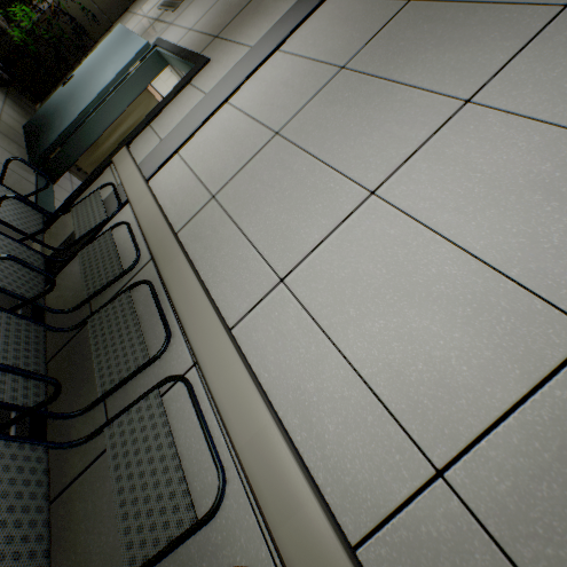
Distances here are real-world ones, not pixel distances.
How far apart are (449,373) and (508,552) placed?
0.37 meters

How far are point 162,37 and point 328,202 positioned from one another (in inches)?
163

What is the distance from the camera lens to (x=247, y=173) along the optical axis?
6.31 ft

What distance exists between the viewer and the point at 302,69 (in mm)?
2126

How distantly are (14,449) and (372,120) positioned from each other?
6.02 ft

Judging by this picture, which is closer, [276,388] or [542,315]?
[542,315]

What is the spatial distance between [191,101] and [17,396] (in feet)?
7.76

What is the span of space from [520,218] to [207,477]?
4.12ft

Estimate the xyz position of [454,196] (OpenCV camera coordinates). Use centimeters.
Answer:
(56, -29, 121)

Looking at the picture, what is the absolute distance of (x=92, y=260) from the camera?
2172 mm

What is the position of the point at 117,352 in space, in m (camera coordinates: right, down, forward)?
(-0.73, 0.30, 1.62)

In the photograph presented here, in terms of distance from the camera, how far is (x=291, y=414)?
1.17m

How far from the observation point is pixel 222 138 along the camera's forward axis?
2.26 metres

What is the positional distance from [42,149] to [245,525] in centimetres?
483

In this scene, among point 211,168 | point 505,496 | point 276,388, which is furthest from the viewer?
point 211,168

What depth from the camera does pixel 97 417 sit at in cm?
165

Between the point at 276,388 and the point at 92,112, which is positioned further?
the point at 92,112

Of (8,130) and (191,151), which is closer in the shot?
(191,151)

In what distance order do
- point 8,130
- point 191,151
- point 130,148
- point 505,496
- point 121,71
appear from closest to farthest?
point 505,496 → point 191,151 → point 130,148 → point 121,71 → point 8,130

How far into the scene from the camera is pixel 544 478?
80 cm

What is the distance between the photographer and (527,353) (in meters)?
0.91

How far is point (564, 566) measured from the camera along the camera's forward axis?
73 cm

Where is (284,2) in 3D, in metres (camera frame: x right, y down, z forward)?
(0.01, -2.18, 2.75)
